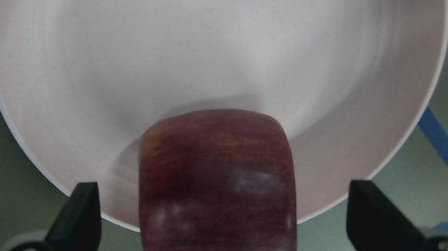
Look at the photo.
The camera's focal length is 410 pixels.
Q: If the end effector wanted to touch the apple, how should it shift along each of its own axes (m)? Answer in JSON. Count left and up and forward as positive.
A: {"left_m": 0.002, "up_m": -0.001, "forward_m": -0.009}
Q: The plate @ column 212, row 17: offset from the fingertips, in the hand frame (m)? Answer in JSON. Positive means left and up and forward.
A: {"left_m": 0.003, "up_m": 0.066, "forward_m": 0.050}
